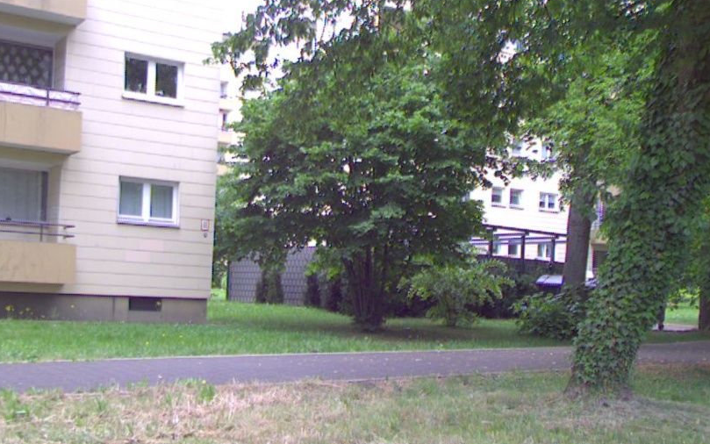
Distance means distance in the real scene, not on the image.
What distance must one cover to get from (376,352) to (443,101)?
4.23 meters

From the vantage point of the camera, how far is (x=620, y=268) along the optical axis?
8656 mm

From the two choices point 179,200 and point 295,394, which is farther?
point 179,200

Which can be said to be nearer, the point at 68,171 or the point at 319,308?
the point at 68,171

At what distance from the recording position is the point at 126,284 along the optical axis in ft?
61.1

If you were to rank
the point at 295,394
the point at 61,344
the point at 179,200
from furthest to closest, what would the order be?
1. the point at 179,200
2. the point at 61,344
3. the point at 295,394

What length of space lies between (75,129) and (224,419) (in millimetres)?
12101

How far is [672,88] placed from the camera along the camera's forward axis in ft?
27.2

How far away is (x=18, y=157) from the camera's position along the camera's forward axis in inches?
686

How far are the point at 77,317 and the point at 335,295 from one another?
876 centimetres

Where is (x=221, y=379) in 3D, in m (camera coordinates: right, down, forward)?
(-1.48, 1.67, 9.45)

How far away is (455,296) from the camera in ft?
74.3

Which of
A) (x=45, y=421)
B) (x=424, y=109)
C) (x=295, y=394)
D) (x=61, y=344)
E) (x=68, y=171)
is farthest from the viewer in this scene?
(x=68, y=171)

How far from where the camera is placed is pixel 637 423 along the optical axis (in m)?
7.69

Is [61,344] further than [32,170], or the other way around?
[32,170]

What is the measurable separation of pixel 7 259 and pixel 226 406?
1053 centimetres

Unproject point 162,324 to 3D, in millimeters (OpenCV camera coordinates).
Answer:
(-3818, 1939, 16861)

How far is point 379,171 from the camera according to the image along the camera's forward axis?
20.1m

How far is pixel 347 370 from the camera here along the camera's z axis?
10915 millimetres

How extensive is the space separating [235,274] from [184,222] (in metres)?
10.7

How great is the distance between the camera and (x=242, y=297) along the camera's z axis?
91.8 ft

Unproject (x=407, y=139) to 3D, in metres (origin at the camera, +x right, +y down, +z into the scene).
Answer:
(0.97, -1.51, 17.13)

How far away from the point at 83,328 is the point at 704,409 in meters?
10.6
